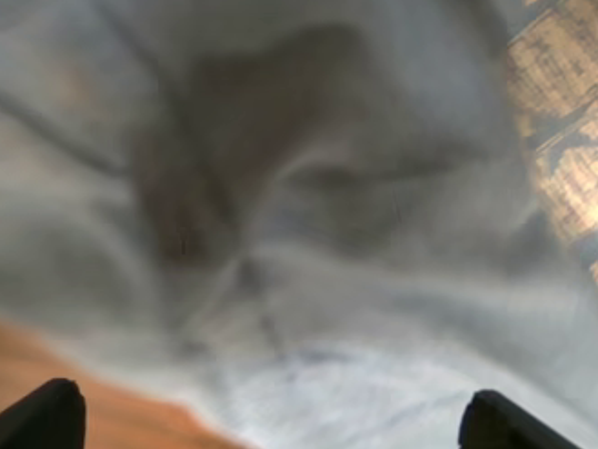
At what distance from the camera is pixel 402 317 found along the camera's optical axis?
0.15m

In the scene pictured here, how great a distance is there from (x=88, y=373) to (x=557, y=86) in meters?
0.14

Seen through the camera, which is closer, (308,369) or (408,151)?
(408,151)

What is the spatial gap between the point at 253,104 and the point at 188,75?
0.01 meters

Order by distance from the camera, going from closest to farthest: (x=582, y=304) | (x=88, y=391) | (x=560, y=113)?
(x=560, y=113) < (x=582, y=304) < (x=88, y=391)

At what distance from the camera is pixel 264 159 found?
129mm

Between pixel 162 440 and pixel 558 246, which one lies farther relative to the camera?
pixel 162 440

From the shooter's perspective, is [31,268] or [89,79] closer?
[89,79]

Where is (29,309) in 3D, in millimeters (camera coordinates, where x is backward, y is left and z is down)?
(-158, 73, 23)

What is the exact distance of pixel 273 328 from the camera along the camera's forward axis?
0.16 metres

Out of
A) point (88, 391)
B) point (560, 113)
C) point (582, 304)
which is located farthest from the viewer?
point (88, 391)

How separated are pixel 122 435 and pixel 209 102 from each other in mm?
119

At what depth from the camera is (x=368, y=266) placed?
0.14m

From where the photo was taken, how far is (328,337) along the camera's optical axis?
0.16 m

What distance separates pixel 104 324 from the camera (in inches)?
6.26

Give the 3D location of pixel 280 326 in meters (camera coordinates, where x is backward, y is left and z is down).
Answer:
(-0.155, 0.005, 0.026)

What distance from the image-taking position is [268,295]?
0.492 ft

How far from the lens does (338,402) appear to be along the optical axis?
17.0 cm

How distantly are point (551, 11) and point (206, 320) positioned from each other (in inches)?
4.20

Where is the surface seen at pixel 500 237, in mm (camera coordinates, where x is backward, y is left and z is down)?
(-136, -46, 3)

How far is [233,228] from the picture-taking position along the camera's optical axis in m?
0.14

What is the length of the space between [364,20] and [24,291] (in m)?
0.11

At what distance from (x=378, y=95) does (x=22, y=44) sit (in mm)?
73
